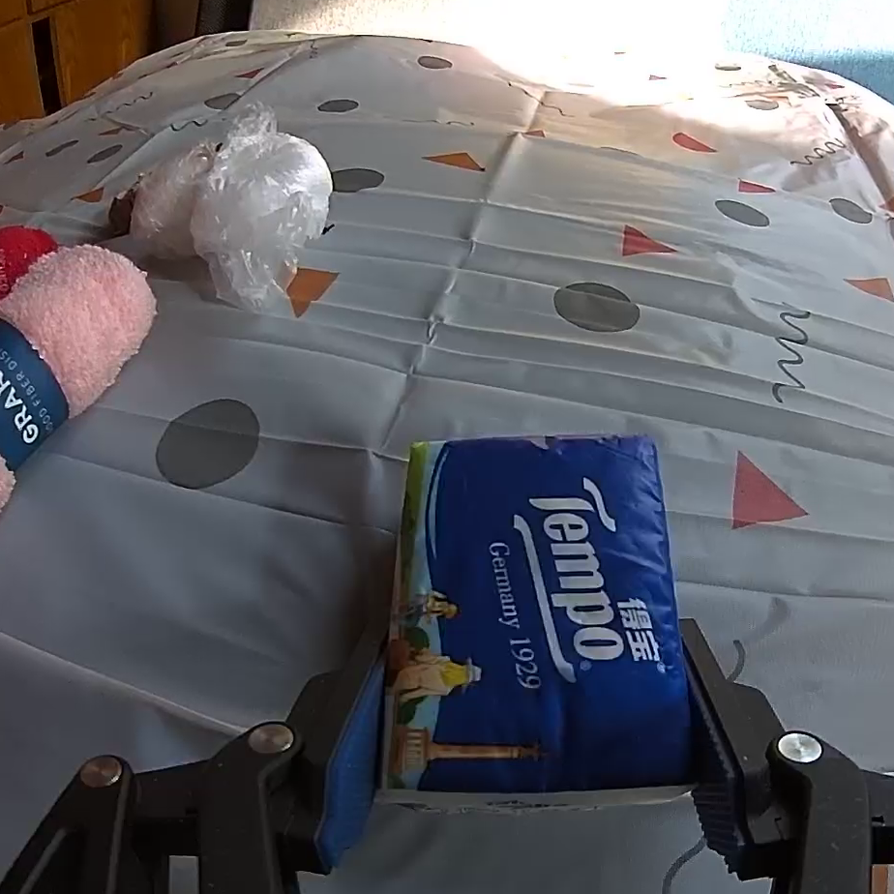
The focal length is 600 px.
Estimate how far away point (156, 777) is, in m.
0.068
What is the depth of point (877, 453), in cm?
17.9
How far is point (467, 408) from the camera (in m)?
0.166
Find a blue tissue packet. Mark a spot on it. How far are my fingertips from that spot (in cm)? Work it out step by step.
Where the fingertips would meet: pixel (539, 637), depth ≈ 12.9 cm
Blue tissue packet: pixel (536, 660), depth ≈ 9.6 cm
Ahead = object depth − fingertip depth = 9.6 − 12.9 = -3.3 cm
Right of the fingertips ≈ -0.1 cm
Down from the fingertips ≈ -0.5 cm
Straight-line distance = √(ahead² + right² + down²) = √((-3.3)² + (-0.1)² + (-0.5)²) = 3.3 cm
